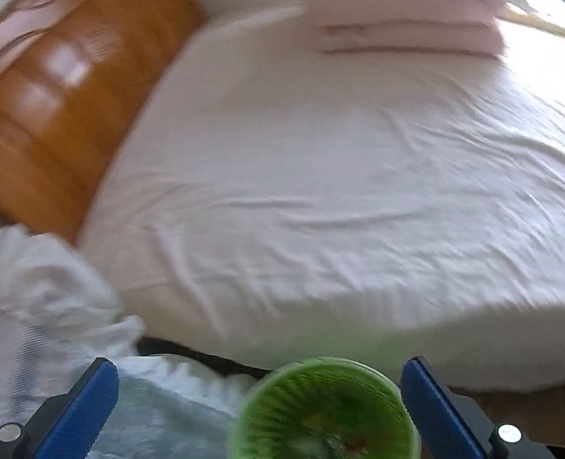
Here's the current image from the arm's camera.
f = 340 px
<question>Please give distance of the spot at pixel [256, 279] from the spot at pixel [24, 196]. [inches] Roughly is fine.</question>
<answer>Approximately 22 inches</answer>
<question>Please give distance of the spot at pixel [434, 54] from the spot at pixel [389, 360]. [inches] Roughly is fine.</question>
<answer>Approximately 36 inches</answer>
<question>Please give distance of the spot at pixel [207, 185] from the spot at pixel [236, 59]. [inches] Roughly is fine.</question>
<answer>Approximately 23 inches</answer>
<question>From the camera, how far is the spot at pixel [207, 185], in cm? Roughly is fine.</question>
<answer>Approximately 75 centimeters</answer>
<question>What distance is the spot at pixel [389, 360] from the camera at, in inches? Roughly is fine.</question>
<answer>Approximately 20 inches</answer>
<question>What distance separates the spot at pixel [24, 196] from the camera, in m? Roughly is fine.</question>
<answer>Approximately 0.61 meters</answer>
